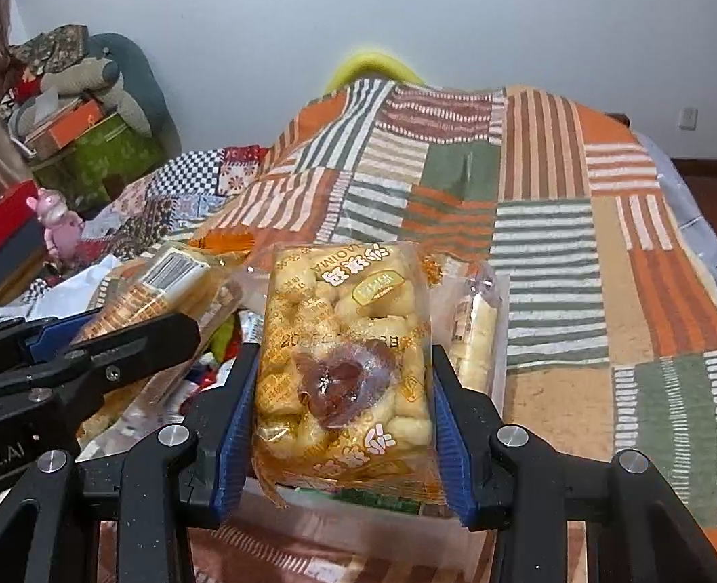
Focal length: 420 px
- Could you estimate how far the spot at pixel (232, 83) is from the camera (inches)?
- Approximately 57.3in.
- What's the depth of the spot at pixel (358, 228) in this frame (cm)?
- That's 50.7cm.
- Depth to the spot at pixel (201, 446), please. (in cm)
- 7.5cm from the camera.
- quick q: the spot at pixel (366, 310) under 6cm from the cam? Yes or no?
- no
